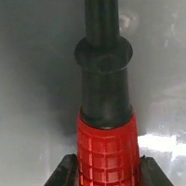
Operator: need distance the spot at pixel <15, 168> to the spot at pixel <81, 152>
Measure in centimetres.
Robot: 4.7 centimetres
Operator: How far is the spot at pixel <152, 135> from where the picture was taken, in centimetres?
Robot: 16.0 centimetres
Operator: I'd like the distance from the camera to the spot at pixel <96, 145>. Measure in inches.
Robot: 5.1 inches
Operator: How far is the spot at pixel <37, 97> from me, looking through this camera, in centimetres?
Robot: 15.1 centimetres
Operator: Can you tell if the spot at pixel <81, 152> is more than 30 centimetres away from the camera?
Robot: No
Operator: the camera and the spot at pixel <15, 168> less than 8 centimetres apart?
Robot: No
